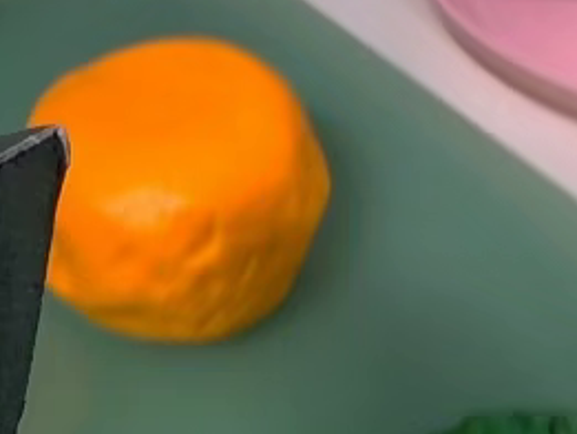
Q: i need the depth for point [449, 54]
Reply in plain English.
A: 28.7 cm.
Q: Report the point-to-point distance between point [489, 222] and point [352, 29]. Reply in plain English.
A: The distance is about 9.3 cm.
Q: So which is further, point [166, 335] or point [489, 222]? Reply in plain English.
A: Point [489, 222] is deeper.
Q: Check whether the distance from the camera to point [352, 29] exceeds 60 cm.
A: No.
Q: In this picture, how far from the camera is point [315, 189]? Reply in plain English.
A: About 20.0 cm.
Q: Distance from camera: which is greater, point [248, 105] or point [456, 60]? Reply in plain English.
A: Point [456, 60], I'd say.
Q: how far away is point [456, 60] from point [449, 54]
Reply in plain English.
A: approx 0.4 cm
